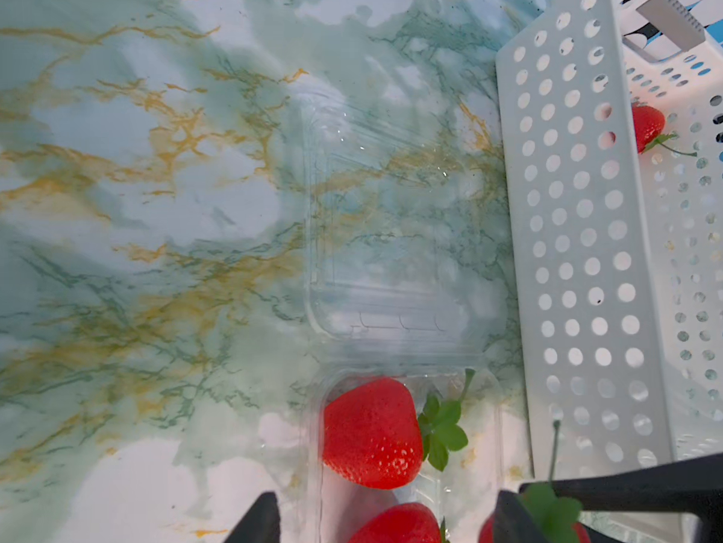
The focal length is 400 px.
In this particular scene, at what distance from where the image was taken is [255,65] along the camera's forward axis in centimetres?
18.3

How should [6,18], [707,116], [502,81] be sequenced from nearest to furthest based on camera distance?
[6,18], [502,81], [707,116]

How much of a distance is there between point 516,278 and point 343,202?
0.13 metres

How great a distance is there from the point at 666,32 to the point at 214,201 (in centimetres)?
31.2

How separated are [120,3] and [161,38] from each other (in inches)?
0.63

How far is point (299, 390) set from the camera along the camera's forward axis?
0.17 metres

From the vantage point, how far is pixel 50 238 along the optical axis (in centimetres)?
13.5

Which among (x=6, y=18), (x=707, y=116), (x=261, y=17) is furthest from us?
(x=707, y=116)

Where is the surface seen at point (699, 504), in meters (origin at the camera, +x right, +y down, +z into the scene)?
(0.114, 0.074, 0.129)

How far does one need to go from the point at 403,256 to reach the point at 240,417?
0.351ft

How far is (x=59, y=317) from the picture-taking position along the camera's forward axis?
0.13 m

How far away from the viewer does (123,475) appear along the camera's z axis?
13.6cm

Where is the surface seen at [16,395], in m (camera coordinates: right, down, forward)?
(-0.103, 0.035, 0.125)

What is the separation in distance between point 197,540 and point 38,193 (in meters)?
0.12

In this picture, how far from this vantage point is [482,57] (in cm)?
27.2

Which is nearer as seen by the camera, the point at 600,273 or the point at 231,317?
the point at 231,317

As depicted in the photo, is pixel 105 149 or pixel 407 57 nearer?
pixel 105 149

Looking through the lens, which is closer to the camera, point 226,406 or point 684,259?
point 226,406

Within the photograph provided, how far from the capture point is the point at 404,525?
166 millimetres

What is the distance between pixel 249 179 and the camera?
6.82 inches

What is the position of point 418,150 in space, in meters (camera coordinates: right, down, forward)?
(0.033, -0.063, 0.229)

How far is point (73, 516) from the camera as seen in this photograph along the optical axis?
128mm

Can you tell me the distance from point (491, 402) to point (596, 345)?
0.06m
